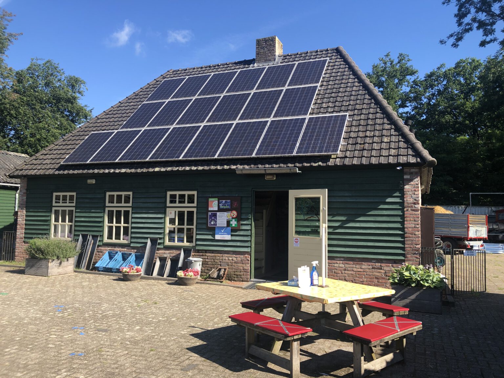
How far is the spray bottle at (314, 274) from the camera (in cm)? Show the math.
Edges: (314, 260), (314, 285)
Actual span ≈ 36.8 cm
Span in the image = 285 − 260 = 25 px
Focal length ≈ 370 px
Depth = focal length × actual span / span in the image = 370 × 36.8 / 25 = 544.6 cm
